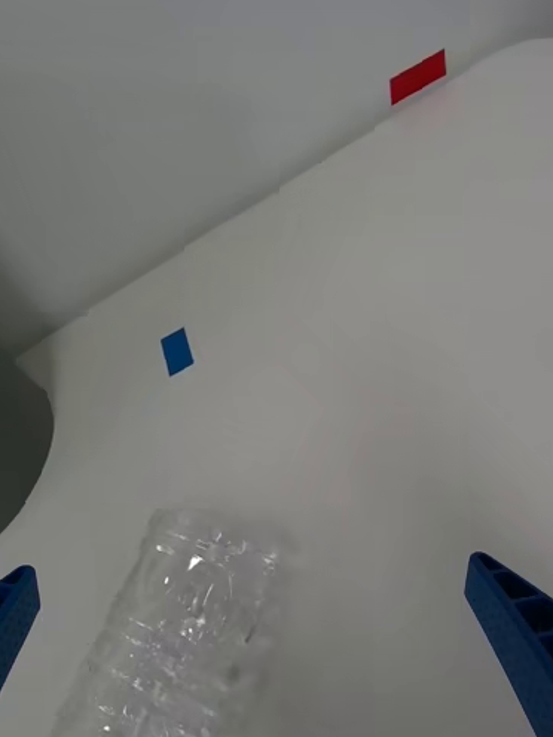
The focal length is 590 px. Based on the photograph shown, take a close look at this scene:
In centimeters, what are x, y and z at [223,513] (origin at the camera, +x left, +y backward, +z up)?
(2.7, -29.8, -7.5)

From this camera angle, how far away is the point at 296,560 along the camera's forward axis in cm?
26.7

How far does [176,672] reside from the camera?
0.255 m

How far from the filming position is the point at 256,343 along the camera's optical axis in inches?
14.32

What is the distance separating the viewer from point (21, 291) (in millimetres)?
444

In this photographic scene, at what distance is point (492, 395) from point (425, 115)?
0.248 metres

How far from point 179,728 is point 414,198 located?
328 mm

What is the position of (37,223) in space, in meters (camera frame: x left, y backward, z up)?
(0.170, -0.416, 0.103)

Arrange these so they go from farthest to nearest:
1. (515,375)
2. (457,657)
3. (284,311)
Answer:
1. (284,311)
2. (515,375)
3. (457,657)

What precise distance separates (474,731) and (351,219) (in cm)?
30.2

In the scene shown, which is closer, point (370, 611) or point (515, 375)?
point (370, 611)

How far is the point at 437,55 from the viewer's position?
439 mm

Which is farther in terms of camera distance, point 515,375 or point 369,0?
point 369,0

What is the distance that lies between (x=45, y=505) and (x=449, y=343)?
258 mm

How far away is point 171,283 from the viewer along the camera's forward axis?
43.8 cm

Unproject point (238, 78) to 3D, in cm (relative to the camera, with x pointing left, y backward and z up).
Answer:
(2.6, -40.1, 19.3)

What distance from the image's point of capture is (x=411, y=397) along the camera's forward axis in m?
0.296

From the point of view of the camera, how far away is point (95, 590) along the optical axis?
30.1 cm

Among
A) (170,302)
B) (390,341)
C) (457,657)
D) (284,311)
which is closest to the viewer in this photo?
(457,657)

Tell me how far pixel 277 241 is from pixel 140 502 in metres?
0.203

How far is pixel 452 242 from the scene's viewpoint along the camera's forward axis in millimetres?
348

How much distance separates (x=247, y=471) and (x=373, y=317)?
0.372 ft

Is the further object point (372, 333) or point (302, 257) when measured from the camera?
point (302, 257)
